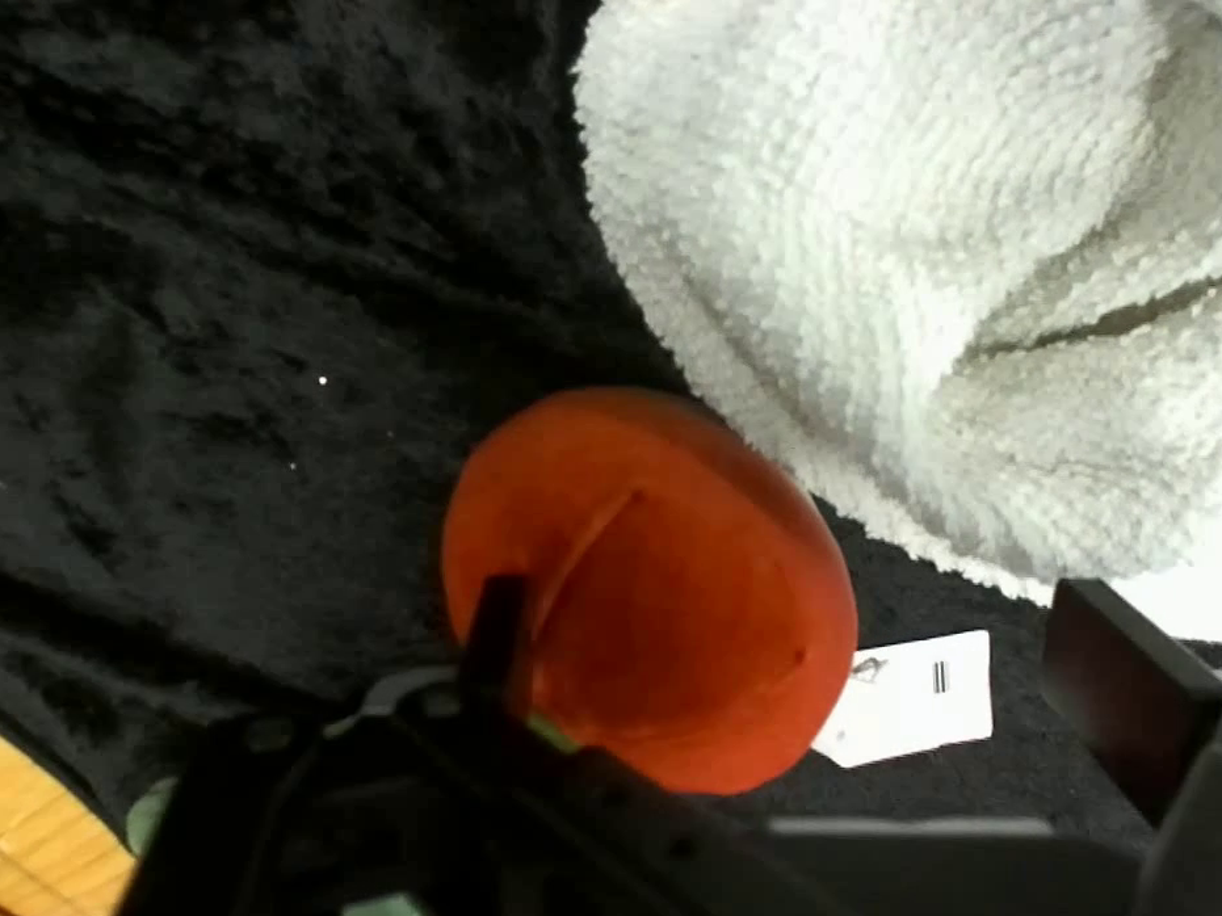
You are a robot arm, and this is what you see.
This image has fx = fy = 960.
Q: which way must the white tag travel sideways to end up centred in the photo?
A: Left.
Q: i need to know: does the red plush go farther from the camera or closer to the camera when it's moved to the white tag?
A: Farther.
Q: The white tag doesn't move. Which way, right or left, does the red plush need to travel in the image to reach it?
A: Right.
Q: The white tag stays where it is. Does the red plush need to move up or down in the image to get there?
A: Down.
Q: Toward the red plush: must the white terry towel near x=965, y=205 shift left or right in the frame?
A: Left.
